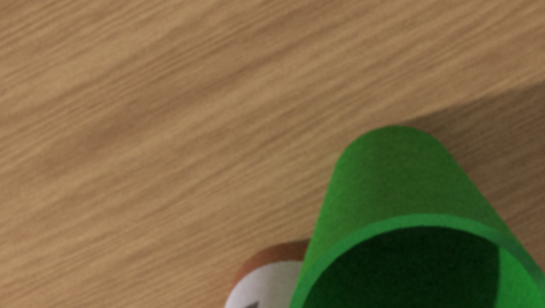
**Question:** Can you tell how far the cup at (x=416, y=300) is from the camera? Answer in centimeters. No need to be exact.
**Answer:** Looks like 25 centimeters.

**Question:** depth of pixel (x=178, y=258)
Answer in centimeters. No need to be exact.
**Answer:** Its depth is about 29 centimeters.

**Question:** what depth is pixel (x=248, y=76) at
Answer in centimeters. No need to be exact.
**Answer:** Estimated at 27 centimeters.

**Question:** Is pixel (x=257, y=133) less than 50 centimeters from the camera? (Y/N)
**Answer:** Y

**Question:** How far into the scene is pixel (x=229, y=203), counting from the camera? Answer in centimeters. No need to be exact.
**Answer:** The camera is 28 centimeters from pixel (x=229, y=203).

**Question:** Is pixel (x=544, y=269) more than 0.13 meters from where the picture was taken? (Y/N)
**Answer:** Y

